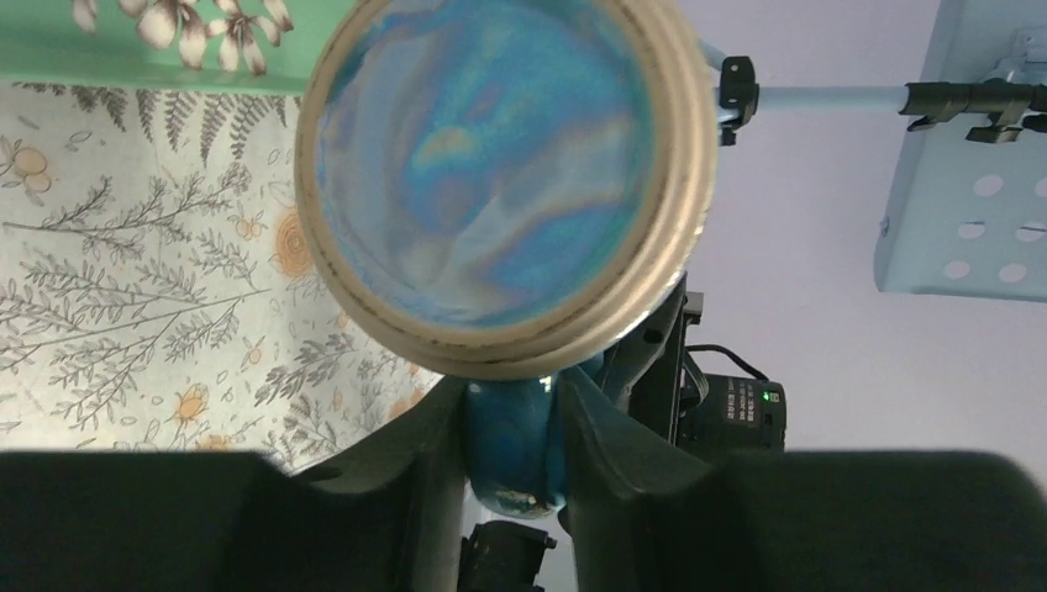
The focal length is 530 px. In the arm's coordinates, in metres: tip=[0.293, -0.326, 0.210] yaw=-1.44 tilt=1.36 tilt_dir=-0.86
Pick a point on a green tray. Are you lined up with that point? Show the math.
Green tray: pixel (52, 54)
Where the gripper would land if lowered straight down: (9, 309)
Offset right in the picture ≈ 0.030 m
Offset up in the picture ≈ 0.090 m
Picture right, in the arm's axes = (cos(yaw), sin(yaw)) = (cos(-1.44), sin(-1.44)) = (0.130, -0.991)
Picture up, in the arm's axes = (-sin(yaw), cos(yaw)) = (0.991, 0.130)
Move = offset right × picture right + offset up × picture up = 0.030 × (0.130, -0.991) + 0.090 × (0.991, 0.130) = (0.093, -0.018) m
New position = tip + move = (0.293, -0.326) + (0.093, -0.018) = (0.386, -0.344) m
Distance to move = √(0.093² + (-0.018)²) = 0.095 m
Lined up (within 0.02 m)? 0.095 ≥ 0.02, so no
